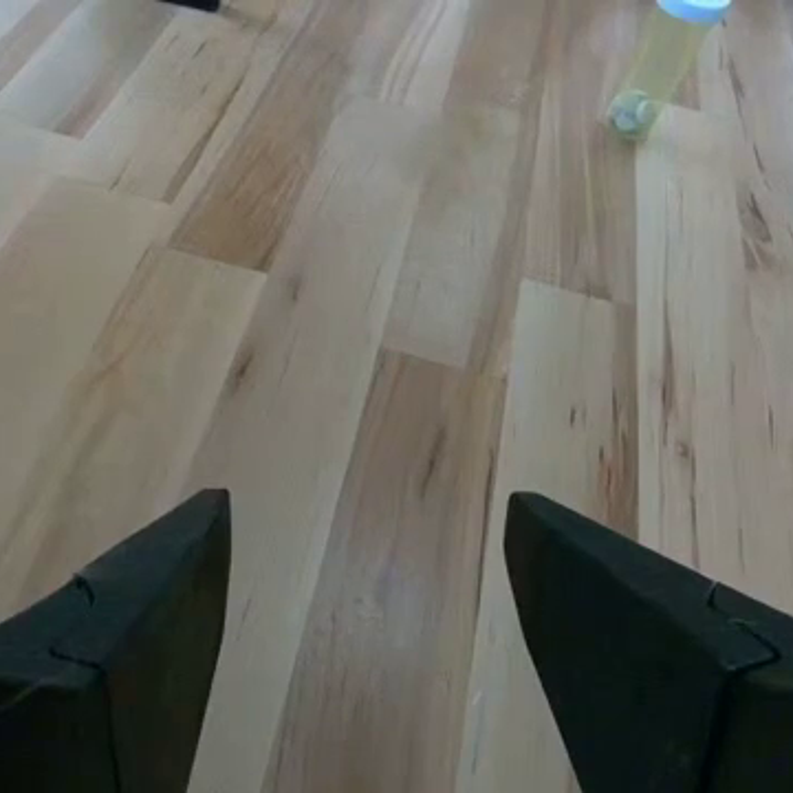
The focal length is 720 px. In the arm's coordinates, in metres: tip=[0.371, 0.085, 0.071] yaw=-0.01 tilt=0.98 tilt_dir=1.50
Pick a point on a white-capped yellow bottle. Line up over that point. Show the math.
White-capped yellow bottle: at (648, 75)
Going straight down, the gripper lands at: (327, 677)
Error right in the image ≈ 0.134 m
Error up in the image ≈ 0.239 m
Image right, in the arm's axes = (cos(yaw), sin(yaw)) = (cos(-0.01), sin(-0.01)) = (1.000, -0.010)
Image up, in the arm's axes = (-sin(yaw), cos(yaw)) = (0.010, 1.000)
Move = error right × image right + error up × image up = 0.134 × (1.000, -0.010) + 0.239 × (0.010, 1.000) = (0.136, 0.238) m
Target = tip + move = (0.371, 0.085) + (0.136, 0.238) = (0.507, 0.323) m
Length of the move = √(0.136² + 0.238²) = 0.274 m
Lined up already (within 0.02 m)? 0.274 ≥ 0.02, so no
